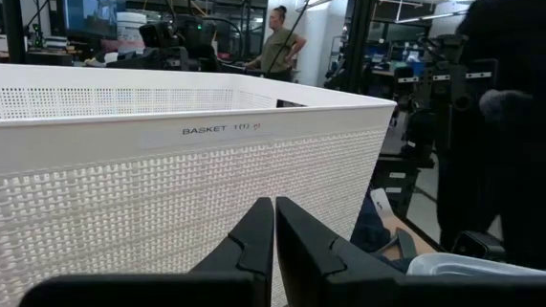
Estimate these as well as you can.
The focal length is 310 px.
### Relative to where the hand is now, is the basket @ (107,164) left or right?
left

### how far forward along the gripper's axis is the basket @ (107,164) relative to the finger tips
approx. 4.7cm

